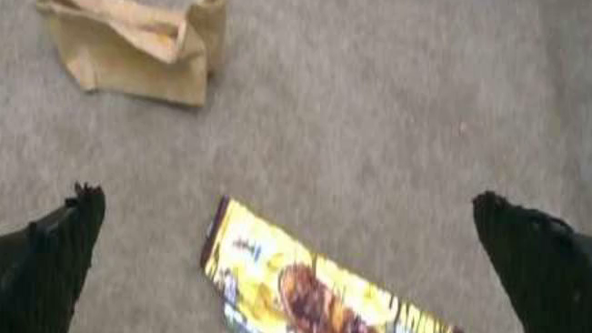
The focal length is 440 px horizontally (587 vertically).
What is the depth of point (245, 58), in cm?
49.0
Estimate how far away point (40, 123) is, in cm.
42.8
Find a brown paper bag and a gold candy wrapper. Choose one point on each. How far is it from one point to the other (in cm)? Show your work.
Brown paper bag: at (125, 45), depth: about 41.8 cm
Gold candy wrapper: at (316, 318), depth: about 35.4 cm
Difference in the image plane: about 25.0 cm
Depth difference = 41.8 - 35.4 = 6.4 cm
Distance = sqrt(difference in the image plane^2 + depth difference^2) = sqrt(25.0^2 + 6.4^2) = 25.8 cm
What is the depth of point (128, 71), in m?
0.43
